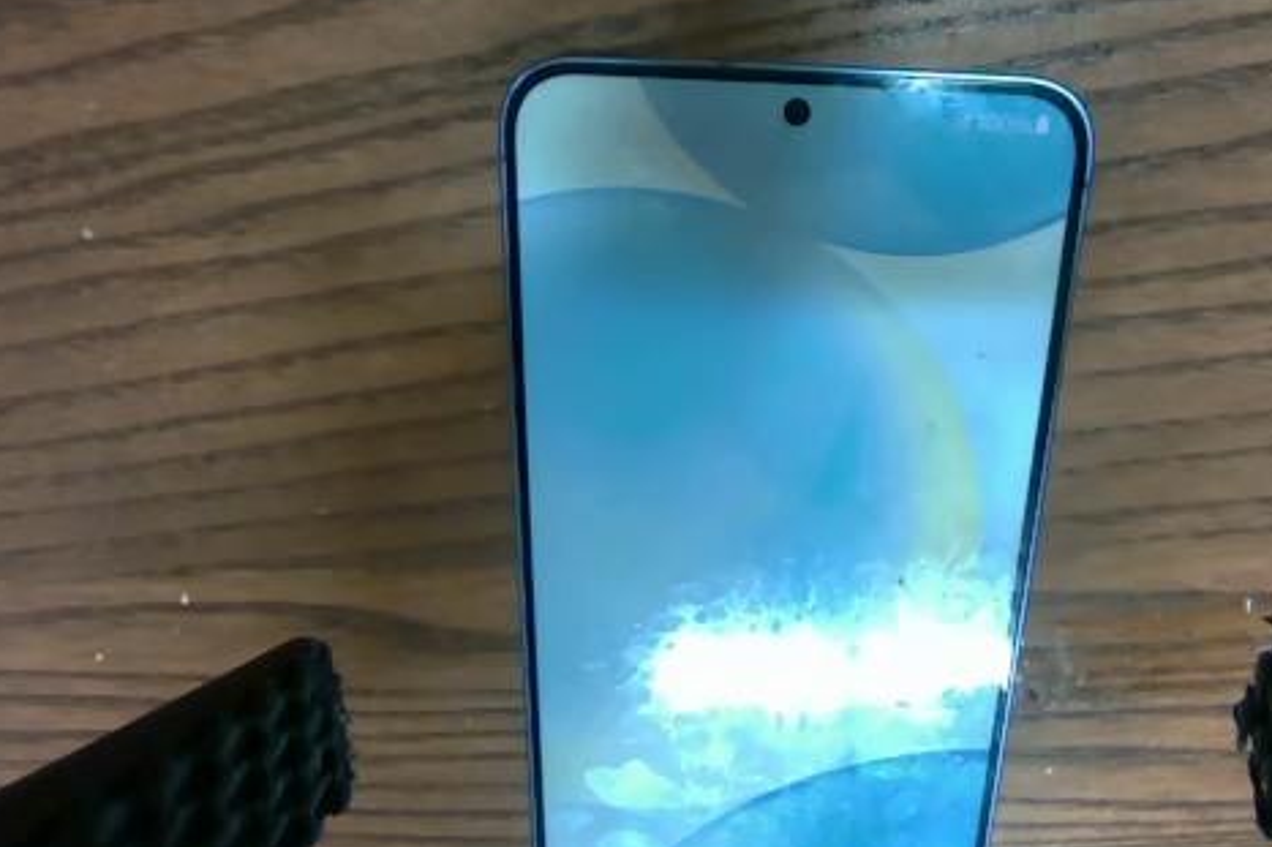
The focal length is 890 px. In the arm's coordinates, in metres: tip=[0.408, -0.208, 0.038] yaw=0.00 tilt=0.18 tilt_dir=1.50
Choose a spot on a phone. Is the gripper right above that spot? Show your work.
Phone: at (796, 227)
Going straight down, the gripper lands at: (760, 539)
Gap right in the image ~ 0.004 m
Gap up in the image ~ 0.045 m
Image right, in the arm's axes = (cos(yaw), sin(yaw)) = (cos(0.00), sin(0.00)) = (1.000, 0.000)
Image up, in the arm's axes = (-sin(yaw), cos(yaw)) = (0.000, 1.000)
Move = gap right * image right + gap up * image up = 0.004 * (1.000, 0.000) + 0.045 * (0.000, 1.000) = (0.004, 0.045) m
New position = tip + move = (0.408, -0.208) + (0.004, 0.045) = (0.412, -0.163) m
Distance to move = sqrt(0.004**2 + 0.045**2) = 0.045 m
Lined up (within 0.02 m)? 0.045 >= 0.02, so no
